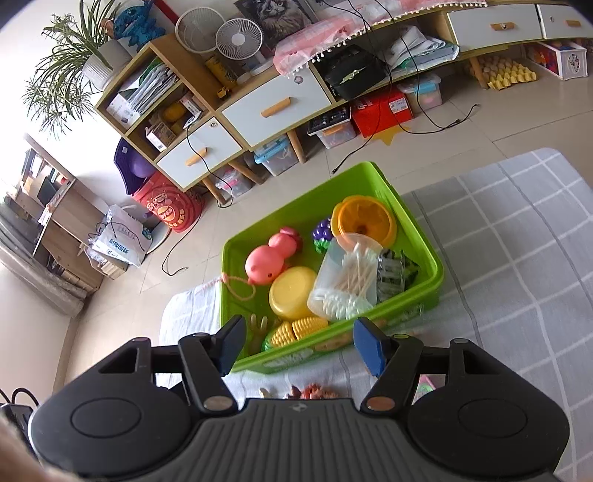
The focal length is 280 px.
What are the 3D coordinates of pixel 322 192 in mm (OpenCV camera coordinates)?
(32, -87, 363)

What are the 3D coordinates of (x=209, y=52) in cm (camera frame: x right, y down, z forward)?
(-36.4, -83.6, 85.5)

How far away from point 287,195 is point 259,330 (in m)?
0.799

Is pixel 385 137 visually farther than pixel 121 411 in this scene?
Yes

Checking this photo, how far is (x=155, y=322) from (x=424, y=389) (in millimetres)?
1229

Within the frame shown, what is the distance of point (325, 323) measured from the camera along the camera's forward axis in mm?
284

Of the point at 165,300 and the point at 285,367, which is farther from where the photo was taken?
the point at 165,300

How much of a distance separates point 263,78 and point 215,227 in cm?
68.6

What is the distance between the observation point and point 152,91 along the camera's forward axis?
2.487ft

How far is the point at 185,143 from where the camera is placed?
96.7 centimetres

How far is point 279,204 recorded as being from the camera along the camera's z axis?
3.485 feet

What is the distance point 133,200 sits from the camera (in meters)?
1.450

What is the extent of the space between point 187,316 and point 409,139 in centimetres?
88.6

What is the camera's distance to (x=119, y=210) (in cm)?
139.7

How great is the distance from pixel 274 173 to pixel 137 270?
3.552 feet

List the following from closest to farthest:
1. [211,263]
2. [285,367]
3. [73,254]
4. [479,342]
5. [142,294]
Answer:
[479,342], [285,367], [211,263], [142,294], [73,254]

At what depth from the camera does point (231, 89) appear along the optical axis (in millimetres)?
950

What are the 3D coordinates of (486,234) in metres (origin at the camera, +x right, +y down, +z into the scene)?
(0.214, -0.027, 0.261)

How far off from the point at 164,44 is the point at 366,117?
811mm

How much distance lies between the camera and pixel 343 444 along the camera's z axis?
44 mm

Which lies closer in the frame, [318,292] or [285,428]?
[285,428]

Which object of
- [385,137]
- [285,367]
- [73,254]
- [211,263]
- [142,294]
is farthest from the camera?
[73,254]

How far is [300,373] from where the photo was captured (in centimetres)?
29.2
